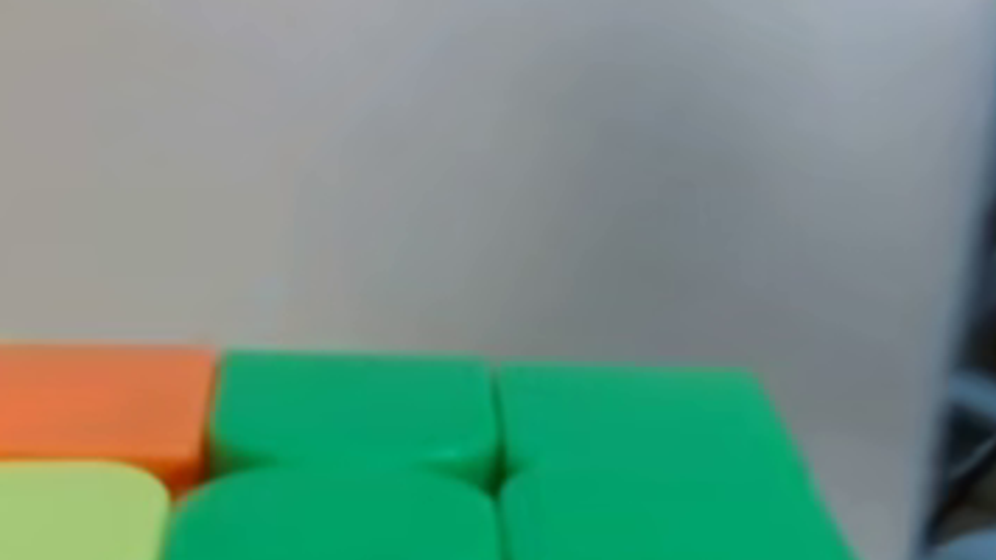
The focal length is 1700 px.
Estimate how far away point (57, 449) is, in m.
0.106
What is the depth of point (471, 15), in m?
0.480
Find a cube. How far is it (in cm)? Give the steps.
Location: (281, 541)
Edges: (169, 540), (500, 546)
Size in the image = √((500 − 169)² + (546 − 540)²) = 331 px
Actual size ≈ 1.8 cm
Depth = focal length × actual size / size in the image = 1700 × 1.8 / 331 = 9.2 cm
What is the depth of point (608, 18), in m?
0.486
